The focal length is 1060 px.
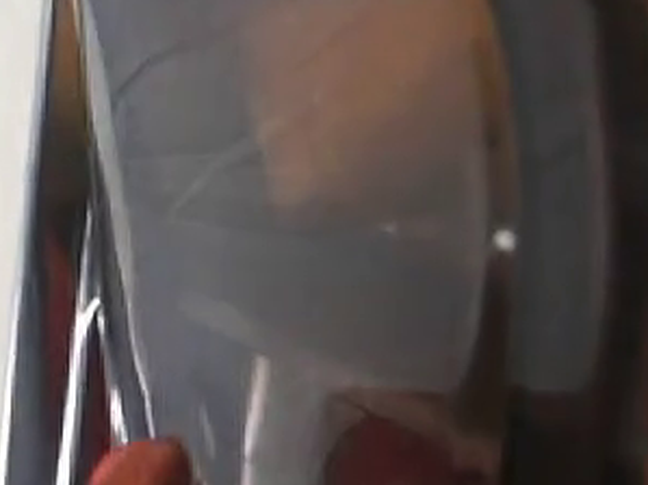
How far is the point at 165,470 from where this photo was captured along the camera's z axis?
0.11 meters

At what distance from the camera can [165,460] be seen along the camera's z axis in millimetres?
110

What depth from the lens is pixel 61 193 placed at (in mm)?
224

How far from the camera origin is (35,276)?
9.05 inches

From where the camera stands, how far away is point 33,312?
0.763ft

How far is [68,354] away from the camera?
23.4cm

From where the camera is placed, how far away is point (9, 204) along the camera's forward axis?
1.163 ft
